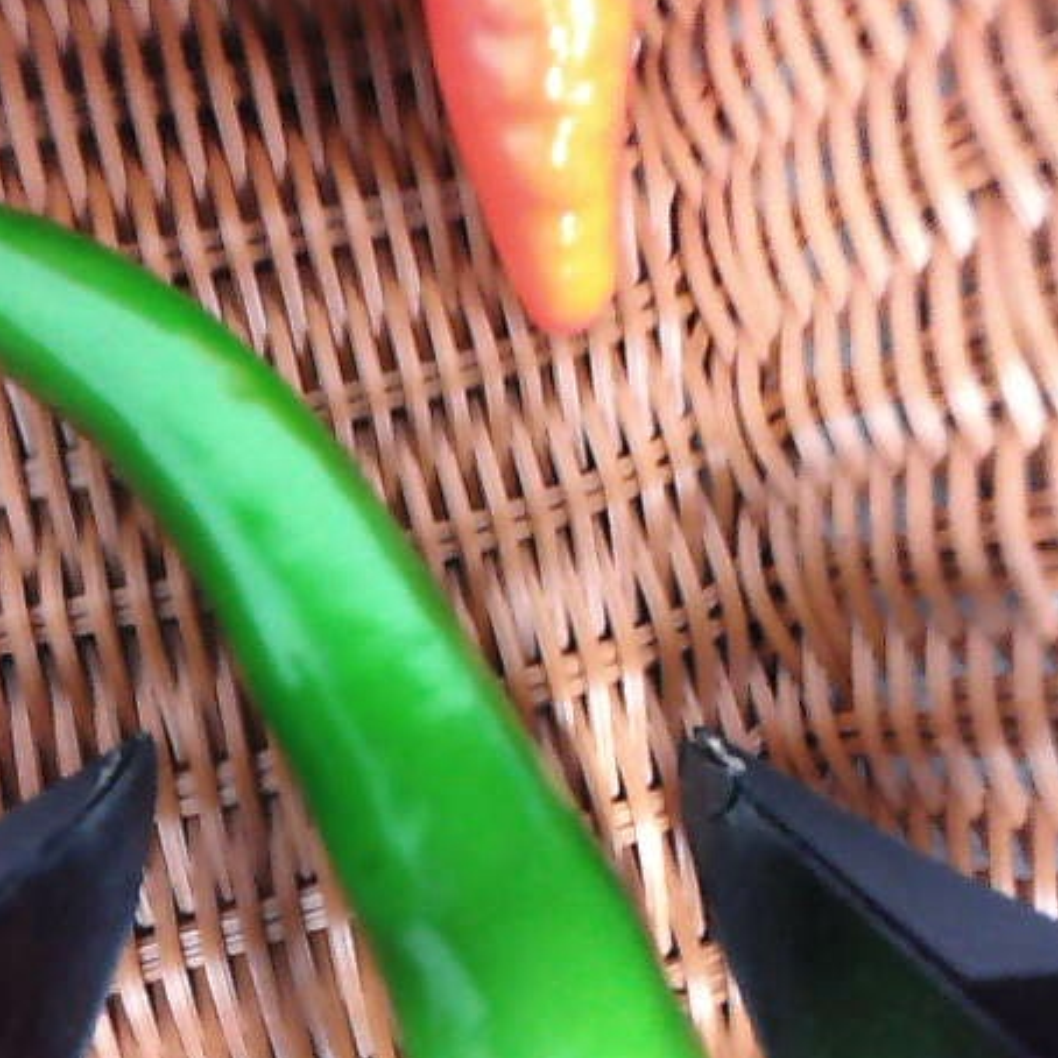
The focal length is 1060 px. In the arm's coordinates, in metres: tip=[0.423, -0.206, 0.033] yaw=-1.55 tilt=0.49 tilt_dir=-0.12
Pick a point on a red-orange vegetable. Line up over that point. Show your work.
Red-orange vegetable: pixel (541, 133)
Where the gripper would land: (419, 767)
Error right in the picture ≈ 0.014 m
Error up in the picture ≈ 0.077 m
Picture right, in the arm's axes = (cos(yaw), sin(yaw)) = (cos(-1.55), sin(-1.55)) = (0.021, -1.000)
Picture up, in the arm's axes = (-sin(yaw), cos(yaw)) = (1.000, 0.021)
Move = error right · picture right + error up · picture up = 0.014 · (0.021, -1.000) + 0.077 · (1.000, 0.021) = (0.077, -0.012) m
New position = tip + move = (0.423, -0.206) + (0.077, -0.012) = (0.500, -0.218) m
Distance to move = √(0.077² + (-0.012)²) = 0.078 m
Lined up before the move (within 0.02 m)? 0.078 ≥ 0.02, so no
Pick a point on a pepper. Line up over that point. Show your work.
Pepper: pixel (336, 669)
Where the gripper would land: (419, 767)
Error right in the picture ≈ -0.011 m
Error up in the picture ≈ 0.011 m
Picture right, in the arm's axes = (cos(yaw), sin(yaw)) = (cos(-1.55), sin(-1.55)) = (0.021, -1.000)
Picture up, in the arm's axes = (-sin(yaw), cos(yaw)) = (1.000, 0.021)
Move = error right · picture right + error up · picture up = -0.011 · (0.021, -1.000) + 0.011 · (1.000, 0.021) = (0.011, 0.011) m
New position = tip + move = (0.423, -0.206) + (0.011, 0.011) = (0.434, -0.195) m
Distance to move = √(0.011² + 0.011²) = 0.016 m
Lined up before the move (within 0.02 m)? 0.016 < 0.02, so yes
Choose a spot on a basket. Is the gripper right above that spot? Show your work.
Basket: pixel (870, 460)
Where the gripper would land: (419, 767)
Error right in the picture ≈ 0.059 m
Error up in the picture ≈ 0.040 m
Picture right, in the arm's axes = (cos(yaw), sin(yaw)) = (cos(-1.55), sin(-1.55)) = (0.021, -1.000)
Picture up, in the arm's axes = (-sin(yaw), cos(yaw)) = (1.000, 0.021)
Move = error right · picture right + error up · picture up = 0.059 · (0.021, -1.000) + 0.040 · (1.000, 0.021) = (0.041, -0.058) m
New position = tip + move = (0.423, -0.206) + (0.041, -0.058) = (0.464, -0.264) m
Distance to move = √(0.041² + (-0.058)²) = 0.071 m
Lined up (within 0.02 m)? 0.071 ≥ 0.02, so no
